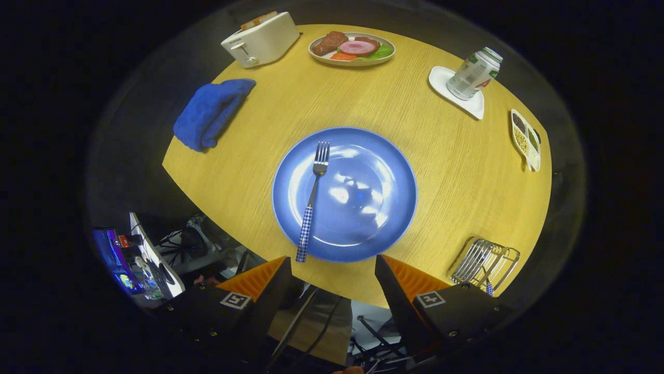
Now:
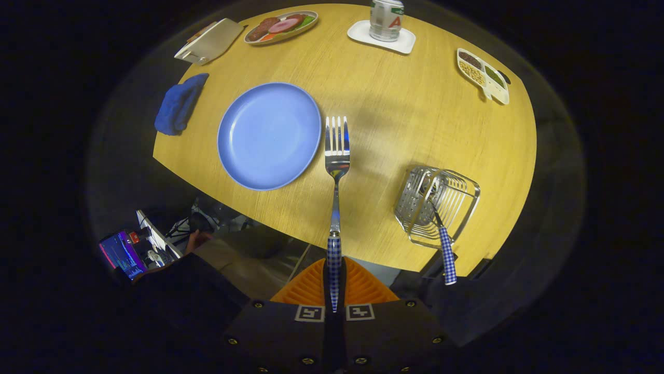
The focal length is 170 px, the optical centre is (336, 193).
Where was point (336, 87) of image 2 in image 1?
[422, 150]
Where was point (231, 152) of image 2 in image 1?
[289, 206]
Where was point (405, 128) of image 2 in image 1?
[473, 203]
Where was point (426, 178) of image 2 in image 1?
[482, 251]
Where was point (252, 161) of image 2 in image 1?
[317, 221]
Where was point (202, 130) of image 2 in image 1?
[239, 157]
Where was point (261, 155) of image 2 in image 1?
[330, 215]
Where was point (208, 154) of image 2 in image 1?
[246, 192]
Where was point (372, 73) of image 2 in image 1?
[453, 140]
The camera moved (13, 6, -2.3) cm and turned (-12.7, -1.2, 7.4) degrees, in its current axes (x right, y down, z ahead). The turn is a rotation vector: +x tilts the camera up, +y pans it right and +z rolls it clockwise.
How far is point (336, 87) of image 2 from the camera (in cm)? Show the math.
Same point in image 1: (422, 150)
Lens distortion: too large to triangulate
Depth by eye ~ 23.7 cm
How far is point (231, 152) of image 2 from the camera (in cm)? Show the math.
Same point in image 1: (289, 206)
Lens distortion: too large to triangulate
Depth by eye ~ 26.7 cm
